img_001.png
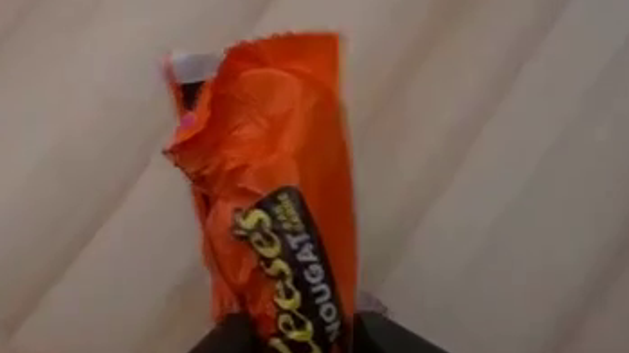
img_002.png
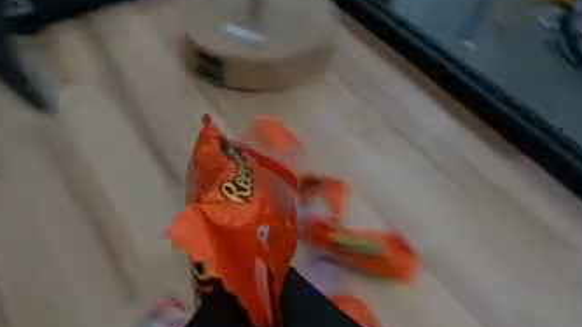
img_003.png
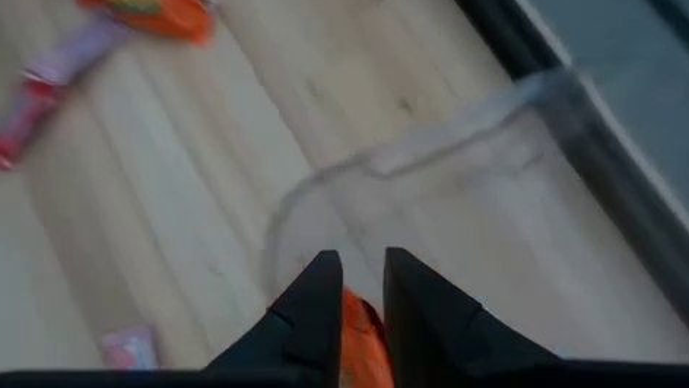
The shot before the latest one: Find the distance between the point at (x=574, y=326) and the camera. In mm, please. 363
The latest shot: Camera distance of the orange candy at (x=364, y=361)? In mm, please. 212
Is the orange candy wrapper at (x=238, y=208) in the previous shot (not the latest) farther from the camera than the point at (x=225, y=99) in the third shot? no
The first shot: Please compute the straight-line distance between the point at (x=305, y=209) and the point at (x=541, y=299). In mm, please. 54
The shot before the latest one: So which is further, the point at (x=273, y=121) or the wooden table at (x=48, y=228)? point at (x=273, y=121)
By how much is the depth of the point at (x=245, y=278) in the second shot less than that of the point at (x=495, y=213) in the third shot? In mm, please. 175
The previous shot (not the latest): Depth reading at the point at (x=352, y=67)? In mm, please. 522
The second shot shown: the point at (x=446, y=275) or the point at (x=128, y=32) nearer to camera point at (x=446, y=275)
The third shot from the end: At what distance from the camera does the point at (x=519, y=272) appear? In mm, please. 118
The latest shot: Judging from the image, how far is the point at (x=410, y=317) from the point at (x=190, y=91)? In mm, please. 225
